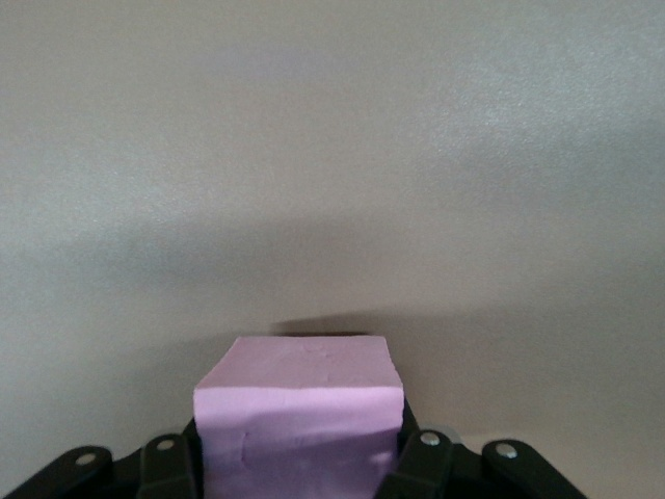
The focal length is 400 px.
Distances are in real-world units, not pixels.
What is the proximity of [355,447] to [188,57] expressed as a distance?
0.168m

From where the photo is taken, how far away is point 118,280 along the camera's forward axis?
0.636 feet

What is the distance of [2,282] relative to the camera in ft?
0.655

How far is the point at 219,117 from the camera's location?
0.177 m

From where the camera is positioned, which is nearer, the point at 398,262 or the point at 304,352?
the point at 304,352

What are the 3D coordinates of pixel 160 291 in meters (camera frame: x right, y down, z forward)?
(-0.084, 0.020, 0.193)

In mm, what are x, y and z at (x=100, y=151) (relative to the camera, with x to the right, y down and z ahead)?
(-108, -46, 184)

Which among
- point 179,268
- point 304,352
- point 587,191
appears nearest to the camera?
point 304,352

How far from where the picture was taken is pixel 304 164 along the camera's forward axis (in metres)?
0.177

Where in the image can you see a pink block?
(300, 411)

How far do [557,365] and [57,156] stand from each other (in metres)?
0.251

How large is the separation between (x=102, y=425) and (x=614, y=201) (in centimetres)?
26.8

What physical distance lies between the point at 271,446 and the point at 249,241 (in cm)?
9.5

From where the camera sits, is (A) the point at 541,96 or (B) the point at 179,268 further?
(B) the point at 179,268

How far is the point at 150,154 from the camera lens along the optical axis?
0.182 m

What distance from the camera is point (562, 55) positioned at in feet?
0.529

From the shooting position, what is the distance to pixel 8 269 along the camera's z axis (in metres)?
0.198

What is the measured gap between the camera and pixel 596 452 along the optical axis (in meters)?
0.188
